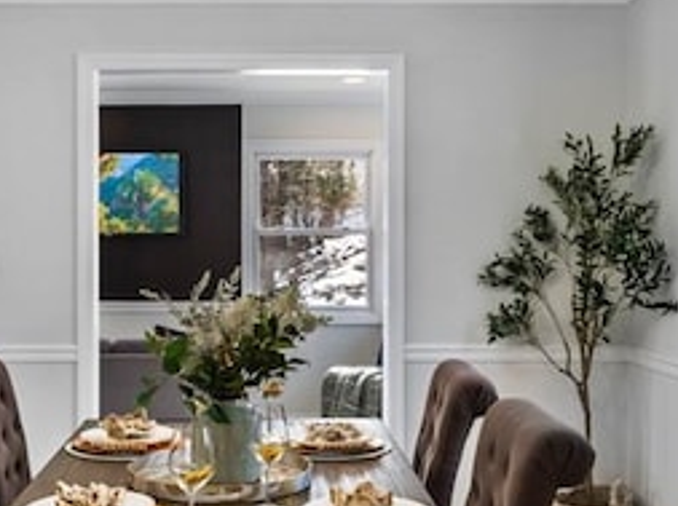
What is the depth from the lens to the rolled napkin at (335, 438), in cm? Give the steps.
Opposite edges: (297, 438), (374, 437)
Real size parallel to the image plane ≈ 21.5 cm
Apparent size = √((374 − 297)² + (438 − 437)²) = 77 px
Focal length ≈ 1060 px
Distance = focal length × real size ÷ apparent size = 1060 × 21.5 ÷ 77 = 296.0 cm
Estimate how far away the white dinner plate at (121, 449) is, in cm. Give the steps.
Opposite edges: (64, 444), (176, 443)
Real size parallel to the image plane ≈ 30.6 cm
Apparent size = √((176 − 64)² + (444 − 443)²) = 112 px
Distance = focal length × real size ÷ apparent size = 1060 × 30.6 ÷ 112 = 289.6 cm
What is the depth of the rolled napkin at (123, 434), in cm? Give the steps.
Opposite edges: (68, 443), (179, 431)
Real size parallel to the image plane ≈ 31.6 cm
Apparent size = √((179 − 68)² + (443 − 431)²) = 112 px
Distance = focal length × real size ÷ apparent size = 1060 × 31.6 ÷ 112 = 299.1 cm
